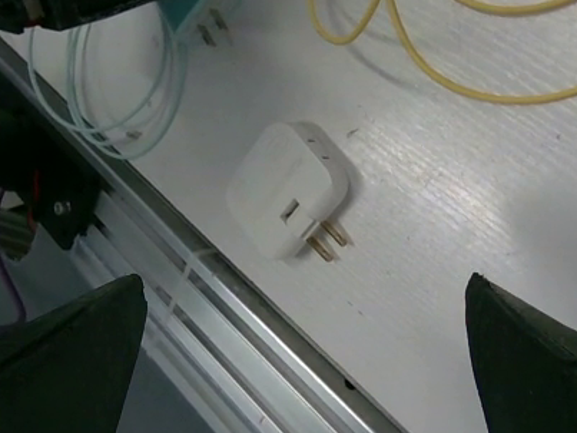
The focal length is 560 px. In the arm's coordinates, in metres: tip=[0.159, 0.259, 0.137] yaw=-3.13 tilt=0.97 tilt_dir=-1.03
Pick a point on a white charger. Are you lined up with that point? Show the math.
White charger: pixel (289, 191)
Where the gripper would land if lowered vertically: (485, 242)
Gap right in the image ≈ -0.098 m
Gap up in the image ≈ 0.021 m
Image right, in the arm's axes = (cos(yaw), sin(yaw)) = (cos(-3.13), sin(-3.13)) = (-1.000, -0.012)
Image up, in the arm's axes = (-sin(yaw), cos(yaw)) = (0.012, -1.000)
Move = gap right × image right + gap up × image up = -0.098 × (-1.000, -0.012) + 0.021 × (0.012, -1.000) = (0.098, -0.020) m
Goal = tip + move = (0.159, 0.259) + (0.098, -0.020) = (0.257, 0.239) m
Length of the move = √(0.098² + (-0.020)²) = 0.100 m
Lined up (within 0.02 m)? 0.100 ≥ 0.02, so no
